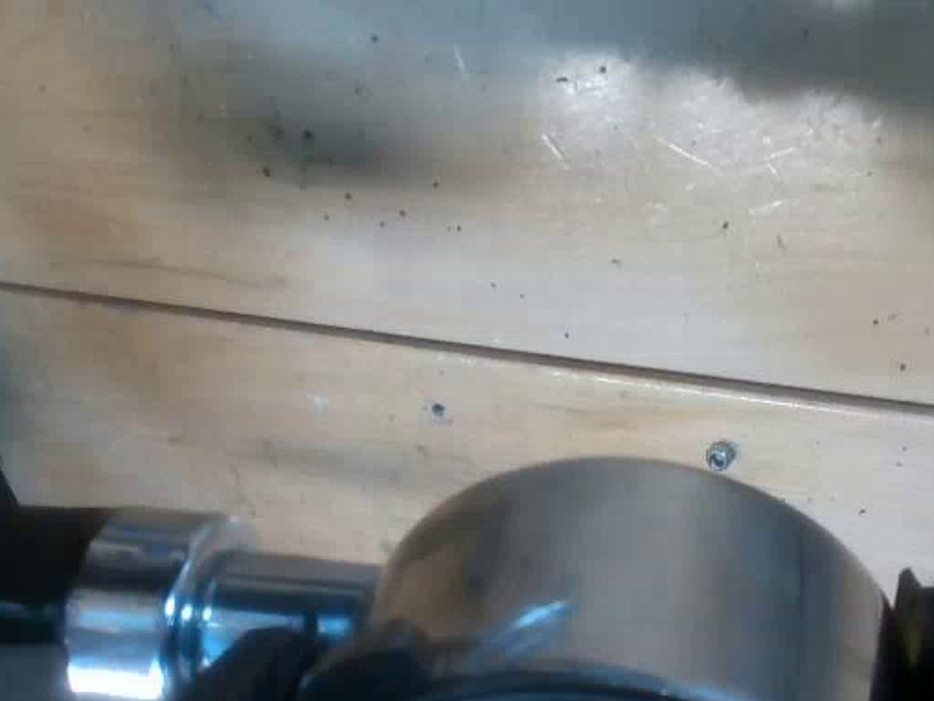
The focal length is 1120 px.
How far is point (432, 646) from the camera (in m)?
0.092
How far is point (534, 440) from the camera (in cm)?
25.4
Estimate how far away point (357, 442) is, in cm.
28.1
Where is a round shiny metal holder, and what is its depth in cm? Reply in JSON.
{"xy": [649, 700], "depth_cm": 8.6}
